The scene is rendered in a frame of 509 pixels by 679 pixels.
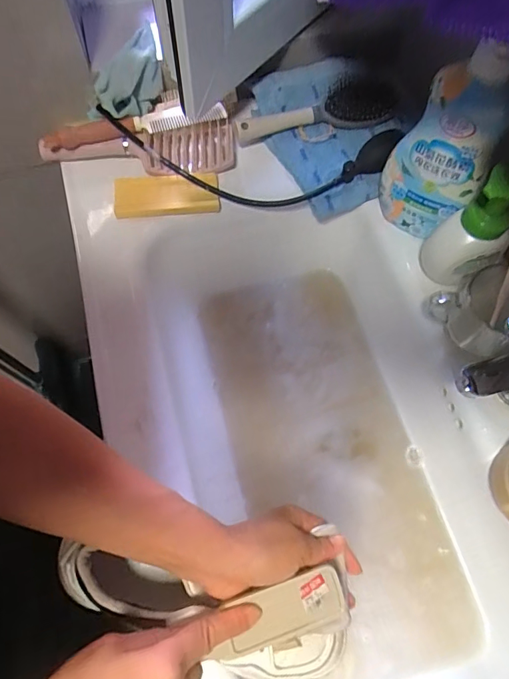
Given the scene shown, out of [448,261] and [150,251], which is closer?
[448,261]

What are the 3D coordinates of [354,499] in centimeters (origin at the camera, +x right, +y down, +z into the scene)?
(12.3, 19.6, 55.0)

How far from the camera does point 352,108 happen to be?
0.634m

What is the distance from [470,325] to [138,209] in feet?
1.453

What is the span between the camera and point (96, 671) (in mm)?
253

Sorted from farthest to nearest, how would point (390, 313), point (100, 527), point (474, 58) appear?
1. point (390, 313)
2. point (474, 58)
3. point (100, 527)

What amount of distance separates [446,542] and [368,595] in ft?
0.357

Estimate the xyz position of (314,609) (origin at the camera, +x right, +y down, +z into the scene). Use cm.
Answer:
(4.5, 20.1, 33.2)

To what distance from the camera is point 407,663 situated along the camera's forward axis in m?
0.486

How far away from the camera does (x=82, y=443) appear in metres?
0.291

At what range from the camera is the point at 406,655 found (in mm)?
489

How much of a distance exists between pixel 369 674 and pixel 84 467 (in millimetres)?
415

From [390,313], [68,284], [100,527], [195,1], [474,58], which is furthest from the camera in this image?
[68,284]

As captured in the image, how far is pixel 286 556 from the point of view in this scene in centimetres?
32.3

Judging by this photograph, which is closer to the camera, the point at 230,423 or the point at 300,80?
the point at 230,423

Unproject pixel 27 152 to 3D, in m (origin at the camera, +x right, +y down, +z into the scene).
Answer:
(-0.377, -0.310, 0.743)

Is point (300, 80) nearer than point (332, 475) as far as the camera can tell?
No

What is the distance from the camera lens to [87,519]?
285 mm

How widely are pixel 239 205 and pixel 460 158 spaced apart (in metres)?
0.281

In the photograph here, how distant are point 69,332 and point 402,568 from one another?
109.2cm

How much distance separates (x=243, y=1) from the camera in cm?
54.5

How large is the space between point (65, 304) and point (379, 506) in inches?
38.65

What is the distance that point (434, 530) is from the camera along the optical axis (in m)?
0.532
